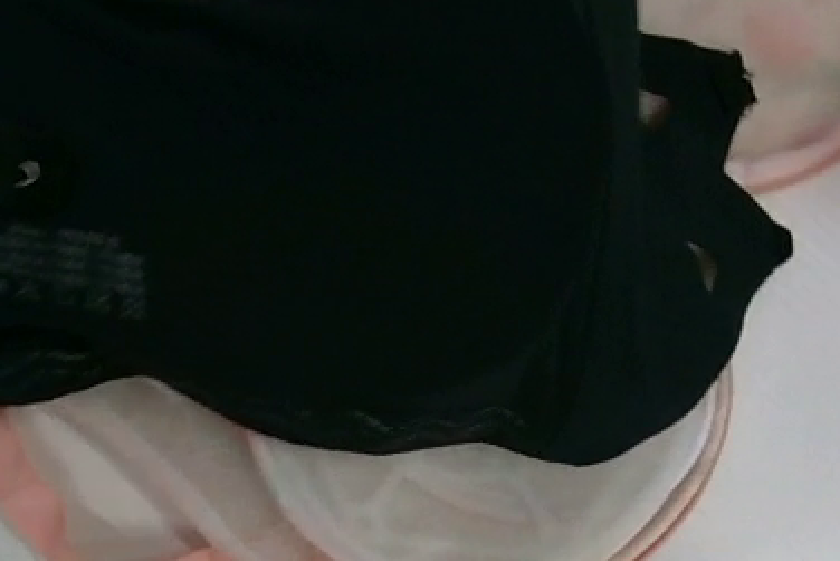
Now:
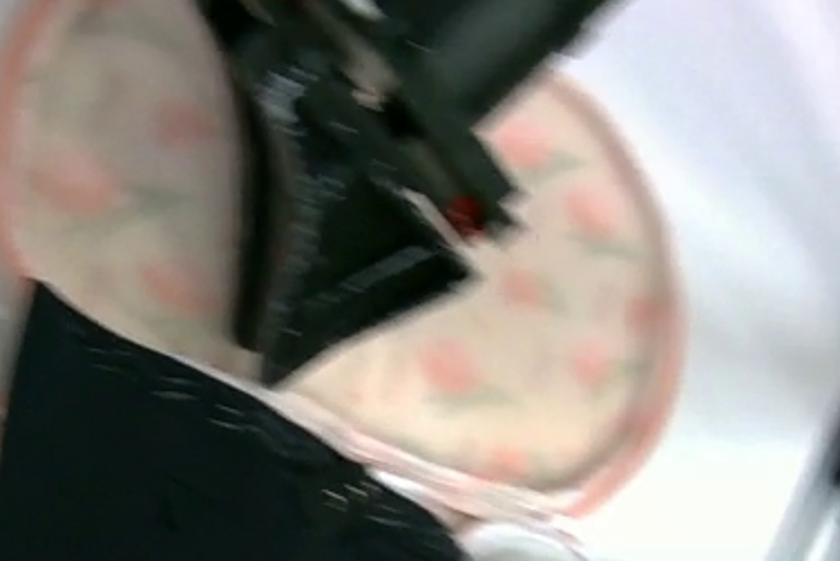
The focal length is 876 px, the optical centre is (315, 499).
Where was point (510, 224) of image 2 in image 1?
out of view
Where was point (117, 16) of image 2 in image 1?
out of view
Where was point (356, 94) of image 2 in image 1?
out of view
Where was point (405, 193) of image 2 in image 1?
out of view
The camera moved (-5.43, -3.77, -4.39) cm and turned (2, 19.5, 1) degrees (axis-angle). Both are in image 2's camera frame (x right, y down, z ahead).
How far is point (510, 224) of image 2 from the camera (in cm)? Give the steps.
In image 1: out of view, so can't triangulate
Estimated depth ≈ 25.0 cm
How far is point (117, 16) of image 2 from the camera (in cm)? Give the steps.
In image 1: out of view, so can't triangulate
Estimated depth ≈ 28.2 cm
